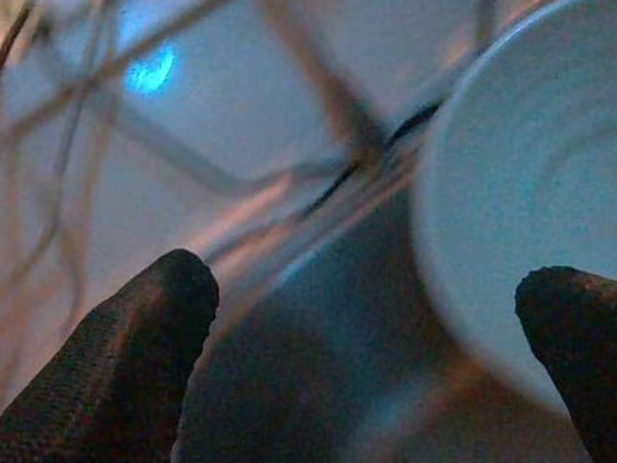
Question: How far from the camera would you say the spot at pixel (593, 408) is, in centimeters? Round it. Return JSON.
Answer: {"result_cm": 8}

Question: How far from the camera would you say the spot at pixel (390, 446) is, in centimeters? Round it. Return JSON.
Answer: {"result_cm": 42}

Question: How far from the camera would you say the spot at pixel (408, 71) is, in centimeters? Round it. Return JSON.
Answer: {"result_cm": 51}

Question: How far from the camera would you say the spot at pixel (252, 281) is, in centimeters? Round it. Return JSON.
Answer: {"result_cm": 44}

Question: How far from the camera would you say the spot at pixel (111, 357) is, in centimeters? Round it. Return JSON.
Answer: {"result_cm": 7}

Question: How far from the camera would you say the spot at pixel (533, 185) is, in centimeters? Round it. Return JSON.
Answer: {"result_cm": 20}

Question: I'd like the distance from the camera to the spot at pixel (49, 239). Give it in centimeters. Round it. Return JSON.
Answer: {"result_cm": 44}

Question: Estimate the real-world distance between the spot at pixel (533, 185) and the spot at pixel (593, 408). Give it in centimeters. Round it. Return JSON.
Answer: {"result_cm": 14}

